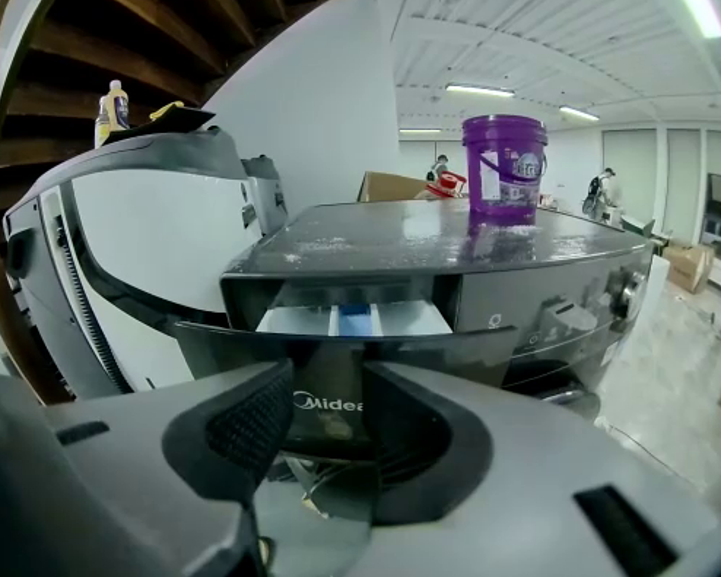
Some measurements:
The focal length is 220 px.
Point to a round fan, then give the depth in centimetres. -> I don't see any round fan in this image.
